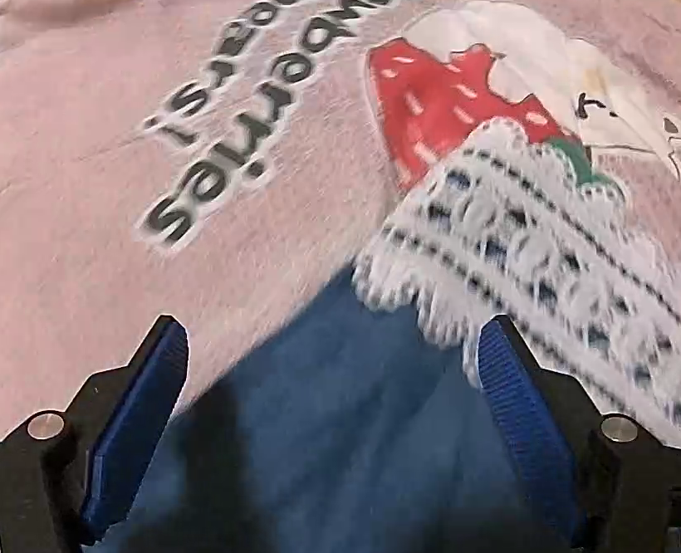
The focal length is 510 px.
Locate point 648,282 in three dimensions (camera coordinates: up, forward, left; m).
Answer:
(-0.005, 0.129, -0.088)

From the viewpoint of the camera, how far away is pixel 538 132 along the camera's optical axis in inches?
6.58

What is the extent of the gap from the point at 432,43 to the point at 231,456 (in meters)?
0.17

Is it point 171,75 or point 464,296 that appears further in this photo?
point 171,75

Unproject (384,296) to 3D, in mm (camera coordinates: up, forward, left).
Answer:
(-5, 135, -11)

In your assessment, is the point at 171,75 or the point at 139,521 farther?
the point at 171,75

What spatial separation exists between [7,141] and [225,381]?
14.2 cm

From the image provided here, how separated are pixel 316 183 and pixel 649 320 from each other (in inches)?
4.52

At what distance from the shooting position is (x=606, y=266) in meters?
0.13

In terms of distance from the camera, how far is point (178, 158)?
6.94 inches

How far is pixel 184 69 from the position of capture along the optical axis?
190 millimetres

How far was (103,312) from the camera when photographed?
15.3 cm

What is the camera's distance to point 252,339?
14.8 cm

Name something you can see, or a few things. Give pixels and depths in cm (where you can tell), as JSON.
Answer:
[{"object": "lace hem", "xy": [564, 277]}, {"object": "pink strawberry-print quilt", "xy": [82, 70], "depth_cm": 19.0}, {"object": "blue denim pants", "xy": [348, 468], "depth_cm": 12.6}]

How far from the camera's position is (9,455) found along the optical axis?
0.07 metres

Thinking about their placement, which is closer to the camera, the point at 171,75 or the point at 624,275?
the point at 624,275

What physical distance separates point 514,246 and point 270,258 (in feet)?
0.24

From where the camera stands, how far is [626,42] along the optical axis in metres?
0.21
